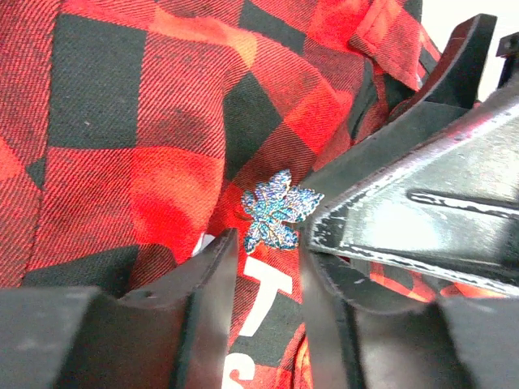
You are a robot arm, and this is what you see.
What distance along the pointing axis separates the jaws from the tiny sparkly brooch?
approx. 1.0 cm
